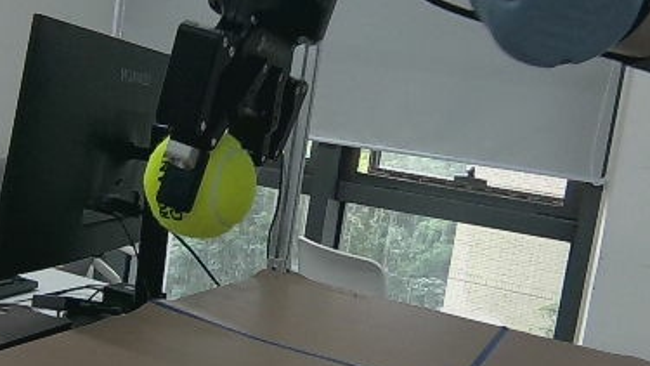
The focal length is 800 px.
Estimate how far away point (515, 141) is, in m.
2.392
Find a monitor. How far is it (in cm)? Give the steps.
Pixel: (70, 205)
Edges: (60, 264), (103, 34)
Span in pixels = sqrt((103 - 60)^2 + (264 - 34)^2) = 234 px
Actual span ≈ 31.5 cm
Distance from the camera = focal length * actual span / span in pixels = 800 * 31.5 / 234 = 107.7 cm
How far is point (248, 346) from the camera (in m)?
0.940
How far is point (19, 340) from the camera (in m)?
0.963
